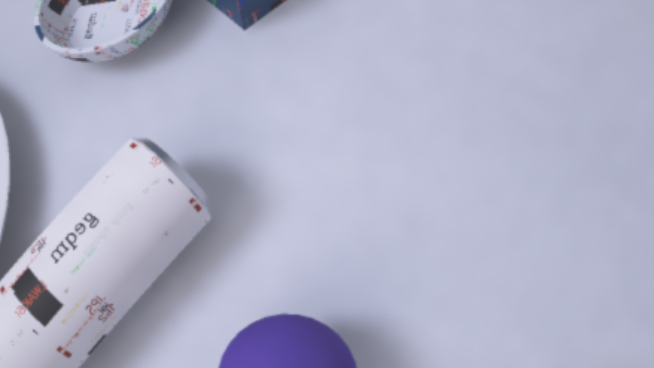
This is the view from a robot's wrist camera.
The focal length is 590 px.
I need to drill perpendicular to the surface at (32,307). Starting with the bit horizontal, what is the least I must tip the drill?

roughly 74°

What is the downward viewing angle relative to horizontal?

roughly 65°

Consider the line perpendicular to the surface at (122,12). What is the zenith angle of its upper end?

roughly 0°

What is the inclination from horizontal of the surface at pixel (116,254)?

roughly 42°

